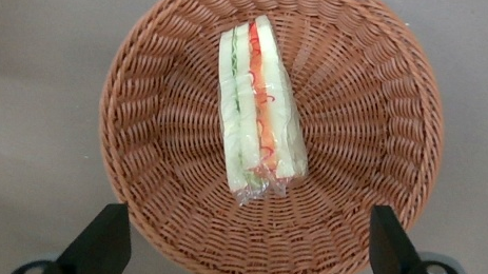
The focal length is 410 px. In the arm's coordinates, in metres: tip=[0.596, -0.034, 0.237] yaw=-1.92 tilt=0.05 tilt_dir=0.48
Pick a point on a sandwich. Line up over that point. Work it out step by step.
Sandwich: at (257, 112)
Going straight down, the gripper lands at: (270, 131)
Offset right in the picture ≈ -0.010 m
Offset up in the picture ≈ 0.012 m
Picture right, in the arm's axes = (cos(yaw), sin(yaw)) = (cos(-1.92), sin(-1.92)) = (-0.342, -0.940)
Picture up, in the arm's axes = (-sin(yaw), cos(yaw)) = (0.940, -0.342)
Move = offset right * picture right + offset up * picture up = -0.010 * (-0.342, -0.940) + 0.012 * (0.940, -0.342) = (0.015, 0.005) m
Target = tip + move = (0.596, -0.034) + (0.015, 0.005) = (0.611, -0.029) m
Distance to move = sqrt(0.015^2 + 0.005^2) = 0.016 m
Lined up before moving (within 0.02 m)? 0.016 < 0.02, so yes
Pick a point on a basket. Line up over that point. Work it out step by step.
Basket: at (365, 139)
Going straight down, the gripper lands at: (270, 131)
Offset right in the picture ≈ 0.083 m
Offset up in the picture ≈ -0.035 m
Picture right, in the arm's axes = (cos(yaw), sin(yaw)) = (cos(-1.92), sin(-1.92)) = (-0.342, -0.940)
Picture up, in the arm's axes = (-sin(yaw), cos(yaw)) = (0.940, -0.342)
Move = offset right * picture right + offset up * picture up = 0.083 * (-0.342, -0.940) + (-0.035) * (0.940, -0.342) = (-0.061, -0.066) m
Target = tip + move = (0.596, -0.034) + (-0.061, -0.066) = (0.535, -0.100) m
Distance to move = sqrt((-0.061)^2 + (-0.066)^2) = 0.090 m
Lined up before moving (within 0.02 m)? 0.090 >= 0.02, so no
